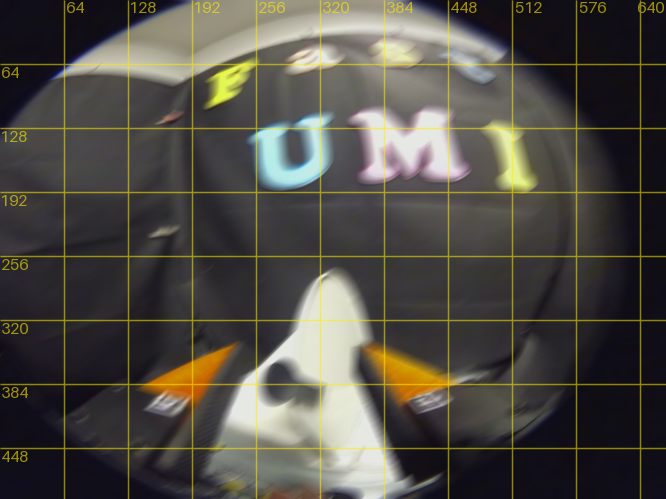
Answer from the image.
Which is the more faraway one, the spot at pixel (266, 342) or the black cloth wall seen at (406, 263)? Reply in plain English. The farther one is the spot at pixel (266, 342).
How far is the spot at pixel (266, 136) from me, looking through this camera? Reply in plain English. I'd say 80.6 centimetres.
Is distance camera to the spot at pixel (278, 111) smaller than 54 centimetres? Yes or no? no
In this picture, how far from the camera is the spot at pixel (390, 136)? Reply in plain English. I'd say 70.8 centimetres.
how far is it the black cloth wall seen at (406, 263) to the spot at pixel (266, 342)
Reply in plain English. Somewhere around 78.6 centimetres.
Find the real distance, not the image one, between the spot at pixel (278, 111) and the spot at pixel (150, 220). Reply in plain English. Around 85.9 centimetres.
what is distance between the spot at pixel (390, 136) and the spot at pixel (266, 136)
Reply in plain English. About 49.1 centimetres, straight-line.
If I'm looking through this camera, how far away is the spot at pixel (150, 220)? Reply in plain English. 86.2 centimetres from the camera.
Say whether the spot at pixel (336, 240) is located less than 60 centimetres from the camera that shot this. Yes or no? no
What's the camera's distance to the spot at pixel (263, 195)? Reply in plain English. Roughly 84.9 centimetres from the viewpoint.
